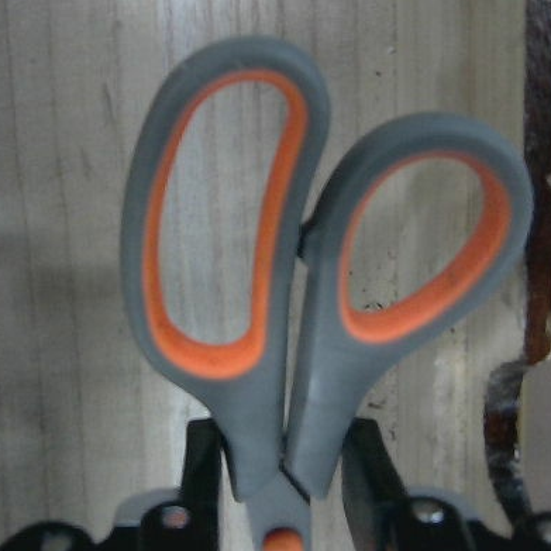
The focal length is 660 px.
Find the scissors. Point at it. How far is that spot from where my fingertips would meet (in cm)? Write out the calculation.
Where the fingertips would meet: pixel (280, 460), depth: about 16.0 cm
Scissors: pixel (281, 464), depth: about 14.7 cm
Ahead = object depth - fingertip depth = 14.7 - 16.0 = -1.3 cm
Right of the fingertips: about -0.1 cm
Down from the fingertips: about -0.4 cm
Straight-line distance = sqrt(ahead^2 + right^2 + down^2) = sqrt((-1.3)^2 + (-0.1)^2 + (-0.4)^2) = 1.4 cm
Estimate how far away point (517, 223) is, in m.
0.130
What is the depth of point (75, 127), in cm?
21.0
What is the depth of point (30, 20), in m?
0.205
